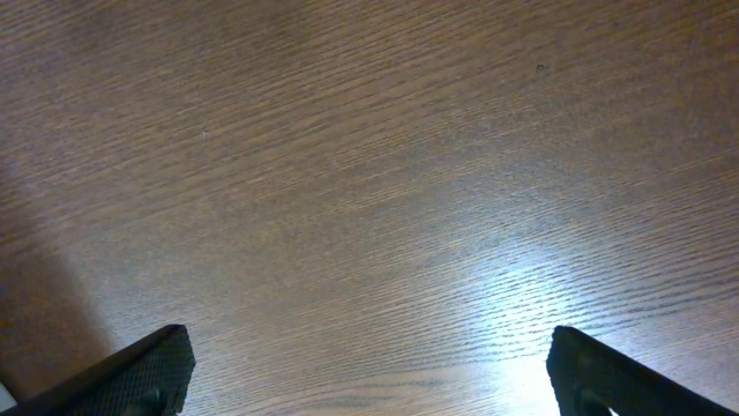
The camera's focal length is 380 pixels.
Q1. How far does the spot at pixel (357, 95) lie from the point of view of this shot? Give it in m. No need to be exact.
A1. Roughly 0.20 m.

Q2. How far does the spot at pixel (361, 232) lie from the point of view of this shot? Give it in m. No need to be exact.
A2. Roughly 0.22 m.

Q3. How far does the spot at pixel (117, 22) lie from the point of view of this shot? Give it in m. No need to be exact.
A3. Roughly 0.19 m.

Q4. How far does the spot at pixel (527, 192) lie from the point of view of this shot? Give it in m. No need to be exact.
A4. Roughly 0.21 m.

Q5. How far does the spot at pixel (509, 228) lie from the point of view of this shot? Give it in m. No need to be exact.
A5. Roughly 0.22 m.

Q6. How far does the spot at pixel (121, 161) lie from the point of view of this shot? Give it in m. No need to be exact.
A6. Roughly 0.21 m.

